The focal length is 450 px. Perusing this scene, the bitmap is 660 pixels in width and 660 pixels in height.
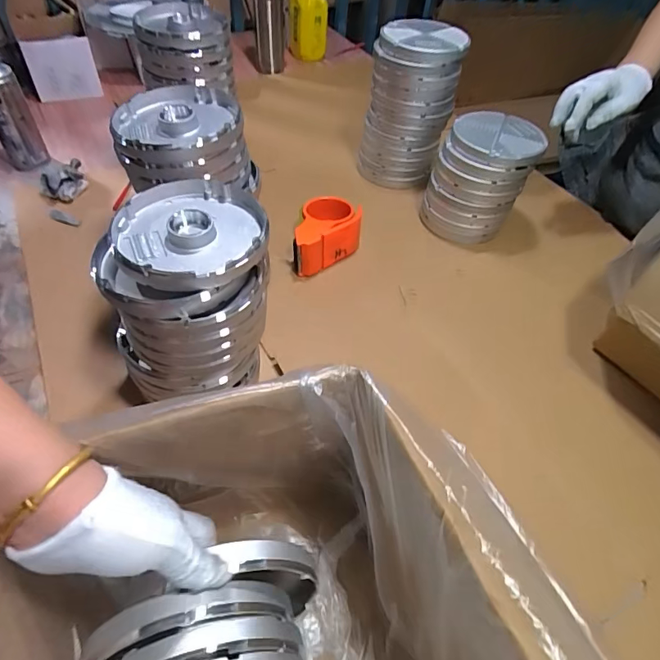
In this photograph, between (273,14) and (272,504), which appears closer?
(272,504)

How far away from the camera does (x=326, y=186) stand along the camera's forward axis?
0.850m

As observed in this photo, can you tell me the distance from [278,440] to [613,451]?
0.417 m

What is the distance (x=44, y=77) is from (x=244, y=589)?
39.83 inches

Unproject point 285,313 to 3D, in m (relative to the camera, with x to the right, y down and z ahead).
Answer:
(-0.063, -0.024, 0.646)

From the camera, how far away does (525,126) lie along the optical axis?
68.6cm

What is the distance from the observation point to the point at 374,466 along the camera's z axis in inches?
12.52

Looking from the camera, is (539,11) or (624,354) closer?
(624,354)

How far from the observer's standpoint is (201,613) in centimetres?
27.9

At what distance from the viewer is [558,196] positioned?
855 millimetres

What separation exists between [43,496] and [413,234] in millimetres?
659

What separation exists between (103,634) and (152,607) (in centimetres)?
3.2

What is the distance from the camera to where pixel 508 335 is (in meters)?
0.618

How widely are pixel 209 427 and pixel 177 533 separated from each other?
67 mm

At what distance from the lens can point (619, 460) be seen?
52.3cm

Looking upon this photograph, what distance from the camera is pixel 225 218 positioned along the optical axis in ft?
1.427

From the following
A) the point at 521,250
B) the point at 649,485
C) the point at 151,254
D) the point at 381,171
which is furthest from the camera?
the point at 381,171

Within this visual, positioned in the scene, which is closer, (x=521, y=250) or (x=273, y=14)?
(x=521, y=250)

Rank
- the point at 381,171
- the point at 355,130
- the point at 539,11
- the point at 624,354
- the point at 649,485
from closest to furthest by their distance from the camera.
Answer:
the point at 649,485, the point at 624,354, the point at 381,171, the point at 355,130, the point at 539,11

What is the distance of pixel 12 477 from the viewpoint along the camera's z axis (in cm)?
22.2

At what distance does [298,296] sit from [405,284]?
0.531 ft

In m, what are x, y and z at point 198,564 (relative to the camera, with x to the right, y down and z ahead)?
(-0.078, 0.139, 0.269)

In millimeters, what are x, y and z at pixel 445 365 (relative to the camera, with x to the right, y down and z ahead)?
(156, 48, 616)
